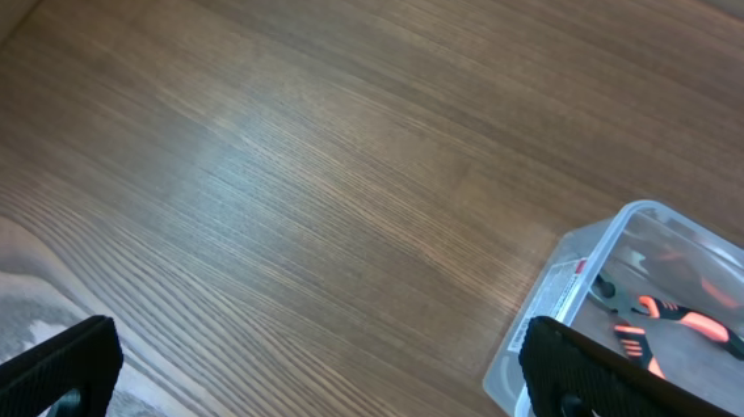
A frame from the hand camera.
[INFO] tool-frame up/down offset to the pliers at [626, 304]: 180 millimetres down
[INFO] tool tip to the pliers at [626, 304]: 380 millimetres
